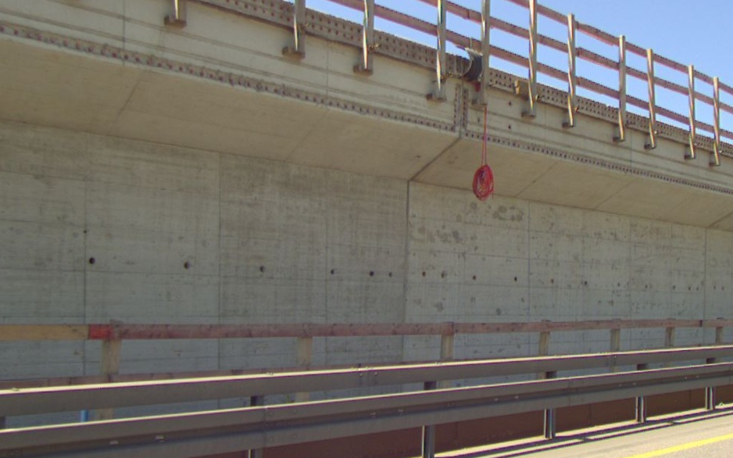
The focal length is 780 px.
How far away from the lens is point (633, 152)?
48.5 feet

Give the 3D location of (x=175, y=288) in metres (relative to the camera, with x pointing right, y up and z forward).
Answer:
(-2.37, -0.70, 9.57)

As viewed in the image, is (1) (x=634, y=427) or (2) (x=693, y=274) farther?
(2) (x=693, y=274)

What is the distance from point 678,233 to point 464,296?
7.43m

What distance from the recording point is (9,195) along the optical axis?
8373 millimetres

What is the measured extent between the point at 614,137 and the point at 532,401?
305 inches

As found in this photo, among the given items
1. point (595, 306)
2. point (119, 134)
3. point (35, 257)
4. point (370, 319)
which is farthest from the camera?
point (595, 306)

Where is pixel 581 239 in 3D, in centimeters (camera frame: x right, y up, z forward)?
(421, -22, 1527)

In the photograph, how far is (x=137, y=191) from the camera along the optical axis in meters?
9.33

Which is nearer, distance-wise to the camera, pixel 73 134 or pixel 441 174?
pixel 73 134

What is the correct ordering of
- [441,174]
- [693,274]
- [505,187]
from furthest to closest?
[693,274] > [505,187] > [441,174]

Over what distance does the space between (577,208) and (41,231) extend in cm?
1019

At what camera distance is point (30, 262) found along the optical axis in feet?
27.8

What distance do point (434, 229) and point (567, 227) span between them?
3.66m

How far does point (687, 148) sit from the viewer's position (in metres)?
16.2

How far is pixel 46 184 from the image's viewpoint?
8.65 meters

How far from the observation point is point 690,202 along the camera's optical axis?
17077 millimetres

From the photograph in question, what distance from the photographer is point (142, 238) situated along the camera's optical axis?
30.6 feet

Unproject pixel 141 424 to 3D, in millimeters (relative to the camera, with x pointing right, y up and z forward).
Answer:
(-2692, -2240, 9087)

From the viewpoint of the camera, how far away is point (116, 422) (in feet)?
29.2

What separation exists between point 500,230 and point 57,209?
7676 mm

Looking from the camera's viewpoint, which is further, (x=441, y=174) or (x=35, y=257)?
(x=441, y=174)

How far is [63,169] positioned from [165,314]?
6.61 feet
